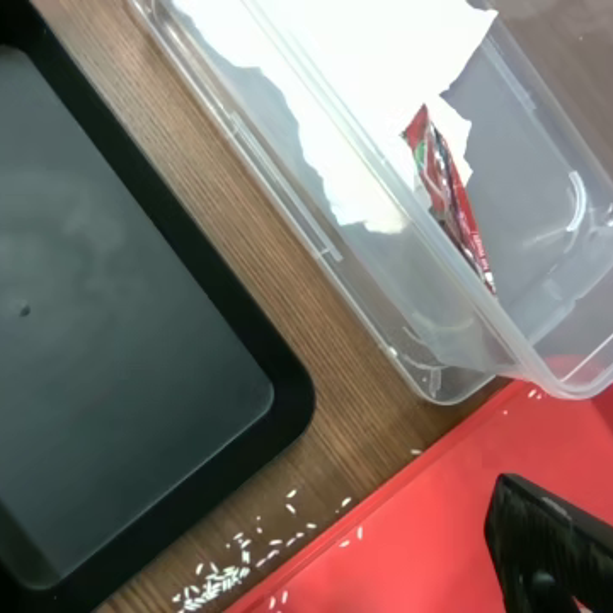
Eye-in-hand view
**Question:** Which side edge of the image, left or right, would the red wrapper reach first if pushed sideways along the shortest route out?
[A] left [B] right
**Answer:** [B] right

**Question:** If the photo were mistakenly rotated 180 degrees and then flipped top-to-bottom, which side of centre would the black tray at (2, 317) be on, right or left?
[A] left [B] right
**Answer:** [B] right

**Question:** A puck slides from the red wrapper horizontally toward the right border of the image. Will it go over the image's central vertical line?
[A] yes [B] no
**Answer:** [B] no

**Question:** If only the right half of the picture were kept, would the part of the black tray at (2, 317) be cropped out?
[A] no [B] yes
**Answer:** [B] yes

